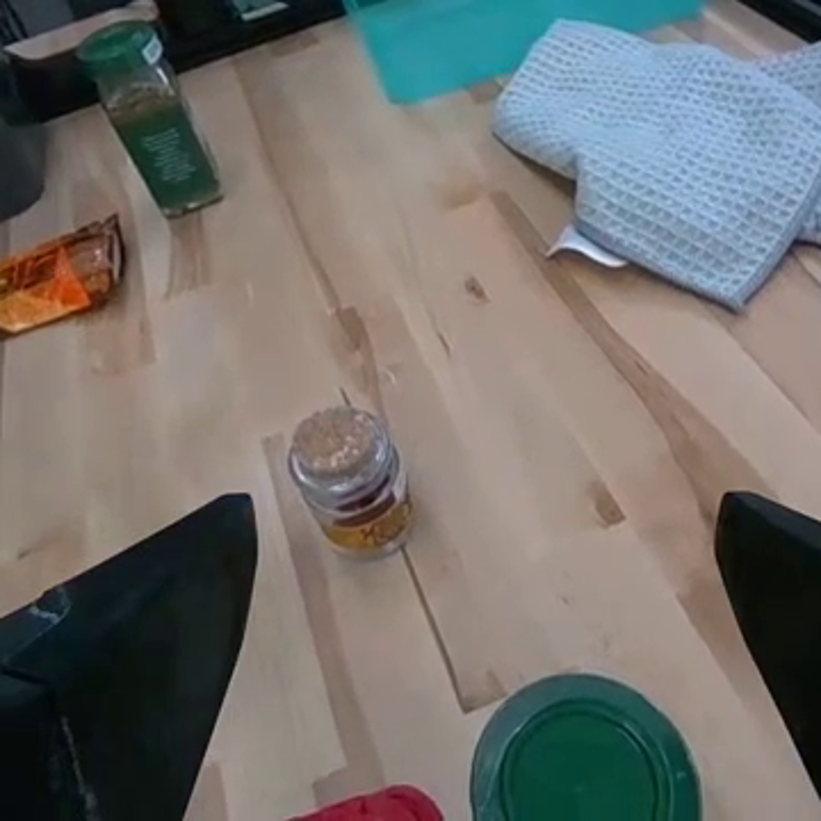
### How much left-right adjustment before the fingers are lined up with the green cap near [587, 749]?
1.9 cm to the right

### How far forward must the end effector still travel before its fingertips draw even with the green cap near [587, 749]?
1.8 cm

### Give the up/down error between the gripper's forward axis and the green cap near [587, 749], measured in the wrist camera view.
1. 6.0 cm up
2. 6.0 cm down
2.

